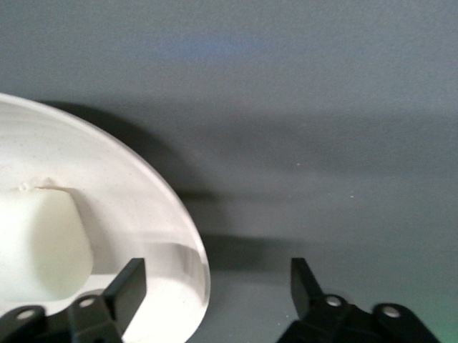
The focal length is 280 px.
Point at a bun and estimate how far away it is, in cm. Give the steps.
Position in the image: (44, 243)
Endpoints: (46, 189), (46, 301)
Apparent span = 301 - 189 = 112 px
Actual span ≈ 5.7 cm
Distance from the camera = focal length · actual span / apparent span = 280 · 5.7 / 112 = 14.2 cm
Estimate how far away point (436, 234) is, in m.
0.16
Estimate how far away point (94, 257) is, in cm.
17.7
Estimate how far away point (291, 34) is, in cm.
12.0
